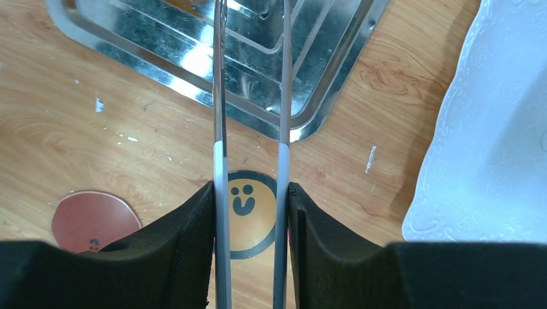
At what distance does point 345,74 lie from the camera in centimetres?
26.8

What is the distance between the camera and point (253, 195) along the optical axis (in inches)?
11.48

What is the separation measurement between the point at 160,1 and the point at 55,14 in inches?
3.40

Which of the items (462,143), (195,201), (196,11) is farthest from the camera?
(462,143)

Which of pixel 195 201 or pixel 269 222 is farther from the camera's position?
pixel 269 222

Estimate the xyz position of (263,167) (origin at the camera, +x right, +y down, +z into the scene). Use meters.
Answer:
(-0.009, 0.012, 0.288)

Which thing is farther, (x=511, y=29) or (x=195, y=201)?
(x=511, y=29)

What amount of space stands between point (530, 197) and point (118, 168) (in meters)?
0.389

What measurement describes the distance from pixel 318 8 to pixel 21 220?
0.340 meters

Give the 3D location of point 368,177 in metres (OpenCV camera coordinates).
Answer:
(0.089, 0.022, 0.293)

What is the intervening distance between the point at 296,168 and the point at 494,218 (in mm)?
194

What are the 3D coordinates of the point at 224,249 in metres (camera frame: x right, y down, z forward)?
(-0.020, 0.039, 0.128)

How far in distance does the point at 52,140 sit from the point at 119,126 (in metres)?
0.064

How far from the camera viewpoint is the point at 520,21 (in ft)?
0.873

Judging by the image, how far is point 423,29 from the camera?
271 mm

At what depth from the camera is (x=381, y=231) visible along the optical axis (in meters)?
0.302

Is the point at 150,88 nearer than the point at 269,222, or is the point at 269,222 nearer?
the point at 150,88

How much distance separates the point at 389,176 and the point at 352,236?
0.743 feet

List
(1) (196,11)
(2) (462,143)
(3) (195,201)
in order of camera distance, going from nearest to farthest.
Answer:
(3) (195,201) < (1) (196,11) < (2) (462,143)

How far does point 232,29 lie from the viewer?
26.7 centimetres

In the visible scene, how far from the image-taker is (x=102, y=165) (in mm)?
284

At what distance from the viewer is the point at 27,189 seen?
0.286 m

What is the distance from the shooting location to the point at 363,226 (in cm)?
30.1
